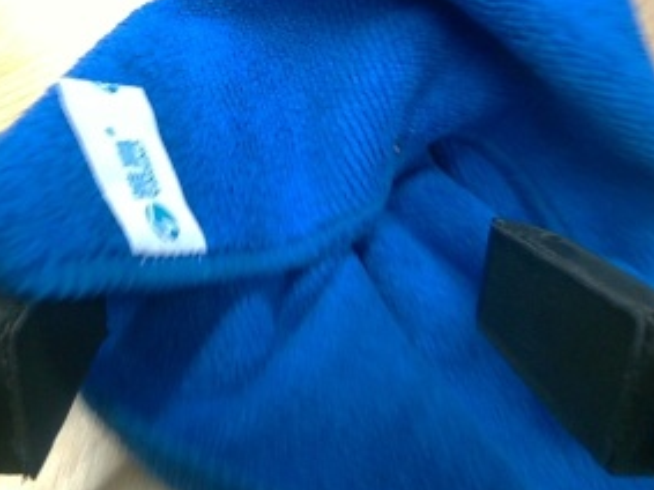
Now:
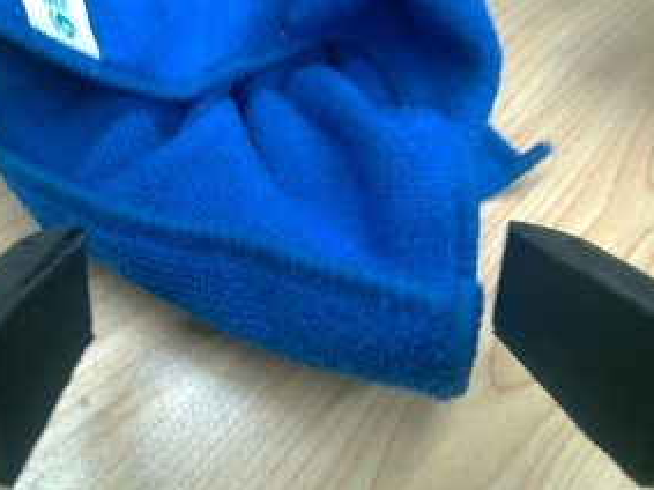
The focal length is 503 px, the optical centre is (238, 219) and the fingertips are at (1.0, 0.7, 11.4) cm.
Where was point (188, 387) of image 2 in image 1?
out of view
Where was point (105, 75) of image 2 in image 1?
[216, 271]
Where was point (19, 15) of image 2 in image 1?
[117, 243]
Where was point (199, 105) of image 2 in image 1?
[318, 268]
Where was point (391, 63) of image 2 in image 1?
[530, 176]
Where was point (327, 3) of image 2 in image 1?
[454, 112]
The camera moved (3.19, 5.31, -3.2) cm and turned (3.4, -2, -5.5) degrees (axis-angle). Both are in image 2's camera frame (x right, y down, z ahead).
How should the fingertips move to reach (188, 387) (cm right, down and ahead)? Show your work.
In image 1: out of view, so can't triangulate
Estimated depth ≈ 12.2 cm
Right of the camera = (x − centre x) × depth ÷ focal length = (188 − 238) × 12.2 ÷ 503 = -1.2 cm
Down from the camera = (y − centre y) × depth ÷ focal length = (387 − 219) × 12.2 ÷ 503 = 4.1 cm
Offset = (right, down, depth) − fingertips = (-1.2, 4.1, 12.2) − (1.0, 0.7, 11.4) = (-2.2, 3.4, 0.8) cm
Between the fingers? no
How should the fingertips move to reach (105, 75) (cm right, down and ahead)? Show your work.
In image 1: (216, 271)
Lens distortion: small
With the camera's turn undone = (216, 271) rotated by (-3.4, 2, 5.5) degrees = (227, 300)
Disparity in y = 300 − 75 = 225 px
Pixels from centre = 300 − 219 = 81 px
Depth = (focal length × move down − pixels from centre × move ahead) ÷ disparity = (503 × 5.31 − 81 × (-3.2)) ÷ 225 = (2670.93 − (-259.2)) ÷ 225 = 2930.13 ÷ 225 = 13.0 cm
Right of the camera = (x − centre x) × depth ÷ focal length = (105 − 238) × 13.0 ÷ 503 = -3.4 cm
Down from the camera = (y − centre y) × depth ÷ focal length = (75 − 219) × 13.0 ÷ 503 = -3.7 cm
Offset = (right, down, depth) − fingertips = (-3.4, -3.7, 13.0) − (1.0, 0.7, 11.4) = (-4.4, -4.4, 1.6) cm
Between the fingers? no
